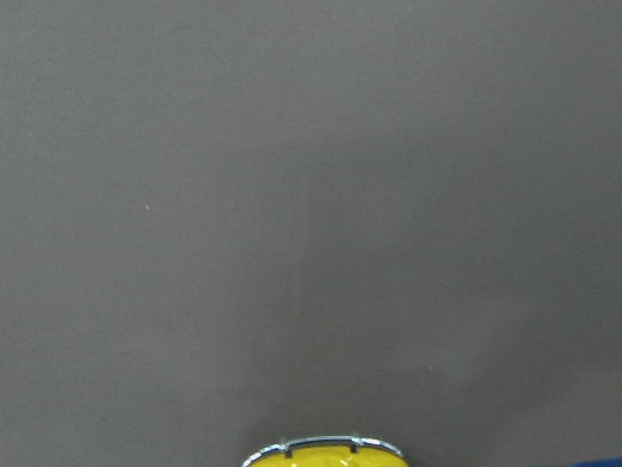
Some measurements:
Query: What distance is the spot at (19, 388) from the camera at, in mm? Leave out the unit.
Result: 158
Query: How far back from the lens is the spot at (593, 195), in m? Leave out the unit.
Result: 0.184
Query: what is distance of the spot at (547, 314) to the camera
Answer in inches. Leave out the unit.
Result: 7.0
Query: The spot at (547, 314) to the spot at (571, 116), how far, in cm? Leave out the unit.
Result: 6.5
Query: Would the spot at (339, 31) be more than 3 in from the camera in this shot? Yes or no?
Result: yes
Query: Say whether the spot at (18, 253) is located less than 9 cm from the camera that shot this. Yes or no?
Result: no
